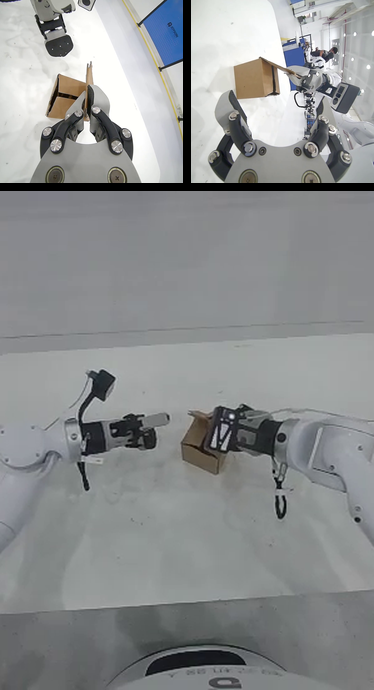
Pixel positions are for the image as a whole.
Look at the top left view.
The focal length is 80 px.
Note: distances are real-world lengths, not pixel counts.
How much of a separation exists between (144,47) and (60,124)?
2.497 m

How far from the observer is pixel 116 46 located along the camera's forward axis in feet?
4.849

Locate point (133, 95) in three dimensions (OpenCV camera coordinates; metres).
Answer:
(0.180, 0.021, 0.373)

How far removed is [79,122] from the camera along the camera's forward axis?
87 millimetres

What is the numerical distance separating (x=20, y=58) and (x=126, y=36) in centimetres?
204.5

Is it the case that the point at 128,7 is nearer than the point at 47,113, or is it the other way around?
the point at 47,113

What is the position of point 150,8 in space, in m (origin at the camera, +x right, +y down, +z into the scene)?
(1.379, -1.963, 1.780)

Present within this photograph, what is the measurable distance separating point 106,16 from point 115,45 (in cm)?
67.3

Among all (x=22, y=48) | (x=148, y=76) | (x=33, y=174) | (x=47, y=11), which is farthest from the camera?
(x=148, y=76)

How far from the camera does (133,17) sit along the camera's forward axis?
6.855 feet

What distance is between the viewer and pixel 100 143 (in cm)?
6.3

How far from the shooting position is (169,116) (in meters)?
1.831

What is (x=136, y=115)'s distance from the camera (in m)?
0.356

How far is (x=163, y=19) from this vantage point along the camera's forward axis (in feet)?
5.574

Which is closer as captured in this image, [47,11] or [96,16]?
[47,11]

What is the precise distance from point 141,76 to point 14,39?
184.1 centimetres

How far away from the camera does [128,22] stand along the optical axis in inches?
75.57
